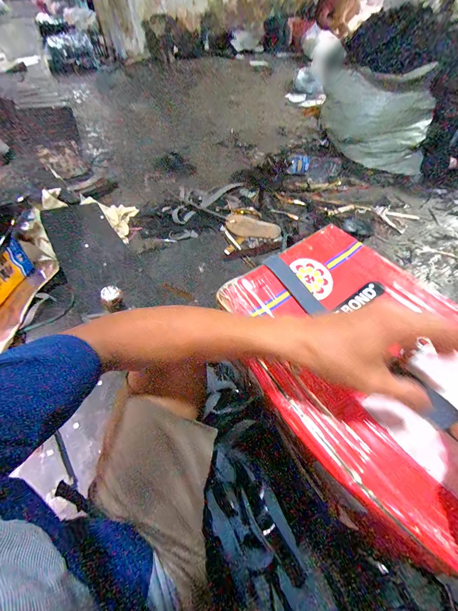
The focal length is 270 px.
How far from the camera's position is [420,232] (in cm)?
115.4

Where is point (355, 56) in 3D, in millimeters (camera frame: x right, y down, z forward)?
(620, -1219, 1312)

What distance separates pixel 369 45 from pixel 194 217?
119.7cm

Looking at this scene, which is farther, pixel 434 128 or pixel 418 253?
pixel 434 128

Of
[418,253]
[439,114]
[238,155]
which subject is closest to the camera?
[418,253]

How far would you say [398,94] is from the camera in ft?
4.476

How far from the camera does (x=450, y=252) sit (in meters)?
1.088

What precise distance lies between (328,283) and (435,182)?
1.452 meters

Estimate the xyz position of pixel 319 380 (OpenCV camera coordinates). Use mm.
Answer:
(106, 88, 315)

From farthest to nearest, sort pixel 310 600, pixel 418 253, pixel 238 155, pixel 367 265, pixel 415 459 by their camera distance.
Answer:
pixel 238 155, pixel 418 253, pixel 310 600, pixel 367 265, pixel 415 459

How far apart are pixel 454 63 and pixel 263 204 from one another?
3.636ft

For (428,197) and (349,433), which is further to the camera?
(428,197)

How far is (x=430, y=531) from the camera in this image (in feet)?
0.727

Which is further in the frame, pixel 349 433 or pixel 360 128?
pixel 360 128

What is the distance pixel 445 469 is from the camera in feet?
0.804

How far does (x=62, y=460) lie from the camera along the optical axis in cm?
66.8

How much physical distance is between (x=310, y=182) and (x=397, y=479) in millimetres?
1346

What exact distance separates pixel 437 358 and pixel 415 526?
0.172 meters

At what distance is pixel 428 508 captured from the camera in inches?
9.14

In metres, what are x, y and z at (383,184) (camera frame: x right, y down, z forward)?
(0.785, -0.615, 1.358)

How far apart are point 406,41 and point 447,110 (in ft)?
1.231

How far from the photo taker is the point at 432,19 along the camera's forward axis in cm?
117.8

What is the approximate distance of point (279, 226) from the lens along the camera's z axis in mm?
1152
